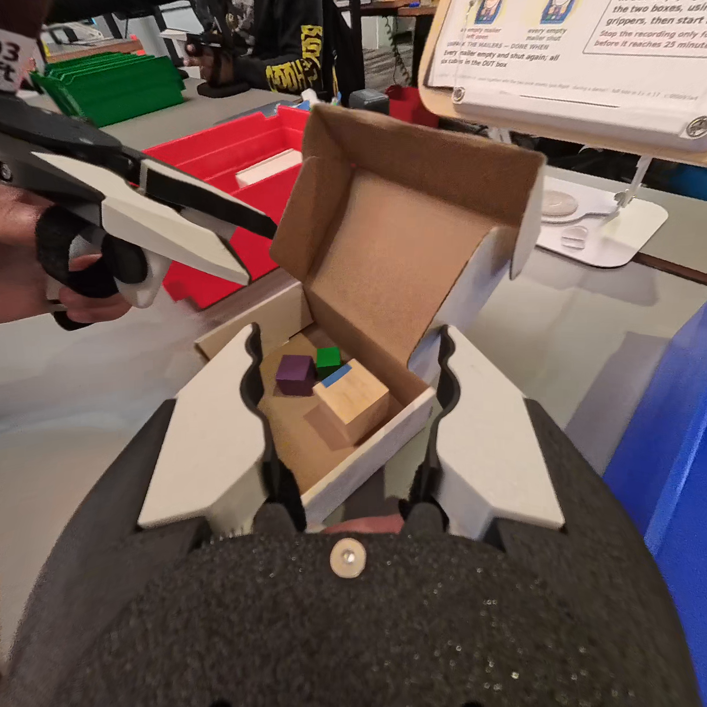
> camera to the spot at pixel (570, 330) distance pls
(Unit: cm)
~27.1 cm
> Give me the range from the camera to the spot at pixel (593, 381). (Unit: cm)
~23.8 cm
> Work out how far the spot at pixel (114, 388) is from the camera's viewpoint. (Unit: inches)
~10.9 in
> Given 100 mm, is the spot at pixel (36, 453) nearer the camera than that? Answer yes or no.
no
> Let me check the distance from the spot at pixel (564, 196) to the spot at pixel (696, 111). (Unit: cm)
~19.0 cm
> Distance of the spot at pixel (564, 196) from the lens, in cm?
~39.1 cm
